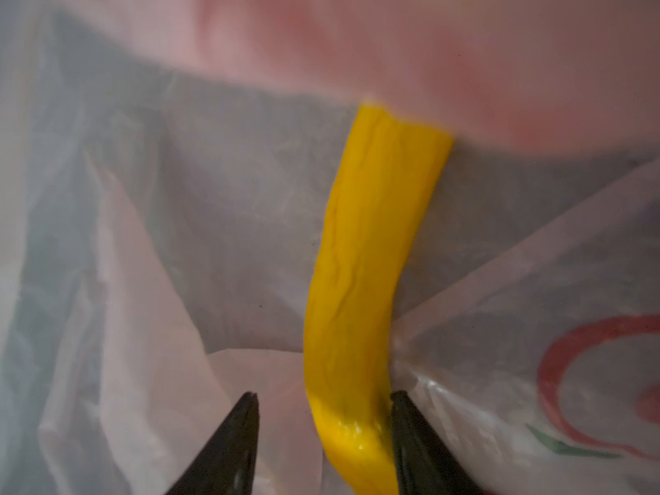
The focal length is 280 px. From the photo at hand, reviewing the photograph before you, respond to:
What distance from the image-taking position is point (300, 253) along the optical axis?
0.119 metres

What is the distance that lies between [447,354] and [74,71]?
0.224 meters

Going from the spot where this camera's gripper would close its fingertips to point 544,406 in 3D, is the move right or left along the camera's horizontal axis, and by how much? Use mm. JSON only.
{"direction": "right", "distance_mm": 76}

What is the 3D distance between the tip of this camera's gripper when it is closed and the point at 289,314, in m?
0.045

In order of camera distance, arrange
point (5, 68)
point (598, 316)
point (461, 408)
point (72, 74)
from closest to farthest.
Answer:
1. point (598, 316)
2. point (461, 408)
3. point (72, 74)
4. point (5, 68)

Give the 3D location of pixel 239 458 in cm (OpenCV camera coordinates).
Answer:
(-2.7, 5.9, 8.3)

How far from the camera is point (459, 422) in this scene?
11.0 centimetres

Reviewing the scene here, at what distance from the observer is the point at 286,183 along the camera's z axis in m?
0.112

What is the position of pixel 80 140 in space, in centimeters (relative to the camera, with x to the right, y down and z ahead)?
(-14.5, -5.9, 15.9)

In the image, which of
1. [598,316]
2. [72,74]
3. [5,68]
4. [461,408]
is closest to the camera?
[598,316]

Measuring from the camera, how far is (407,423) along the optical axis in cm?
8.2

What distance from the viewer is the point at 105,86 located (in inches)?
5.47

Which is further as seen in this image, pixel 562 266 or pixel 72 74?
pixel 72 74

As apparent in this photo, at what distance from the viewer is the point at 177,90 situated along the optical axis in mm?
121

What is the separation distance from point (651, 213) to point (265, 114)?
0.396 ft

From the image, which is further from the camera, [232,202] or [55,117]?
[55,117]

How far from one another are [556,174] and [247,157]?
106 millimetres

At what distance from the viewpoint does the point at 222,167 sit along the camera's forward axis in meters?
0.122

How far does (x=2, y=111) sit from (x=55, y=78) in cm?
7.6

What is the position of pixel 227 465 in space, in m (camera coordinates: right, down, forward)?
(-0.027, 0.054, 0.073)

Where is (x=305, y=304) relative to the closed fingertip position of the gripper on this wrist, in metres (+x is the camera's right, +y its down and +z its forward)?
(-0.009, -0.026, 0.031)

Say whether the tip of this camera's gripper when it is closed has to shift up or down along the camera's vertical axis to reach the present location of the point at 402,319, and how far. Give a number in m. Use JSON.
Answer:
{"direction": "up", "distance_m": 0.024}

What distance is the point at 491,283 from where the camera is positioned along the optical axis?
3.64 inches

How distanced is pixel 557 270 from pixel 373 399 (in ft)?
0.227

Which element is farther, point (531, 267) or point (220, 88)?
point (220, 88)

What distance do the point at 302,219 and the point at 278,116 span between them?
0.124 ft

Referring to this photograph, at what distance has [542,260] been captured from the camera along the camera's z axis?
0.279ft
